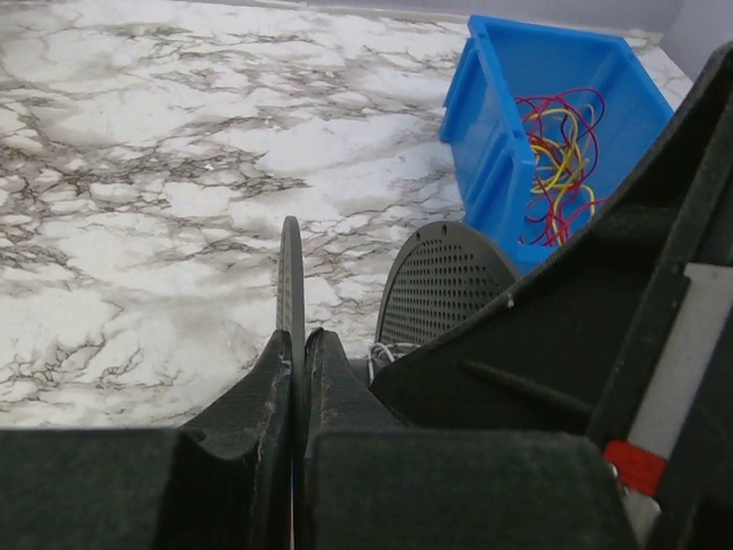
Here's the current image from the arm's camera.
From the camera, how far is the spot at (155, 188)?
40.9 cm.
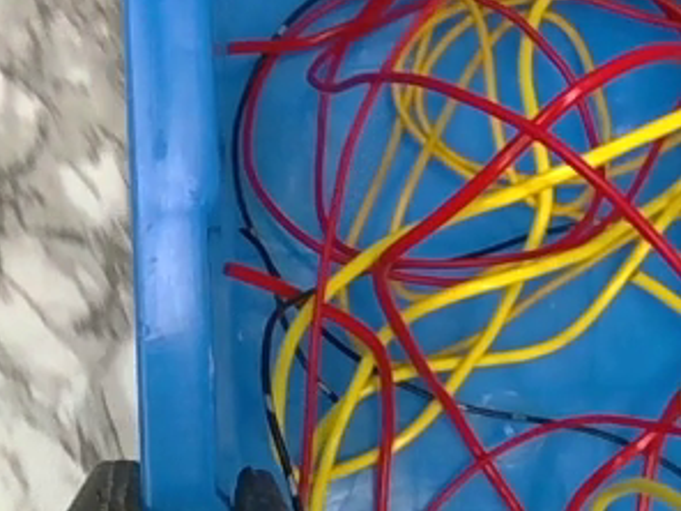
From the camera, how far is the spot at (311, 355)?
21.6 cm.
